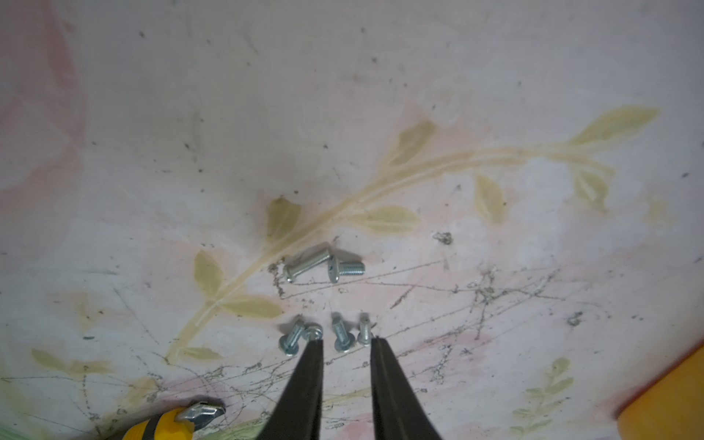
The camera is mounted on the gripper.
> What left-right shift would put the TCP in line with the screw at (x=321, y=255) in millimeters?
12 mm to the left
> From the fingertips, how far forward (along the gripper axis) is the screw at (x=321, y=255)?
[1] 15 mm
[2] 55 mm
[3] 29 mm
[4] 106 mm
3
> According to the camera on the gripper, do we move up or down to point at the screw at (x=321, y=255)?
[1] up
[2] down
1
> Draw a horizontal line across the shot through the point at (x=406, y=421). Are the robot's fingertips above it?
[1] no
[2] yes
2
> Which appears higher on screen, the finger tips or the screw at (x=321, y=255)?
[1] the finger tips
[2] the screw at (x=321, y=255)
2
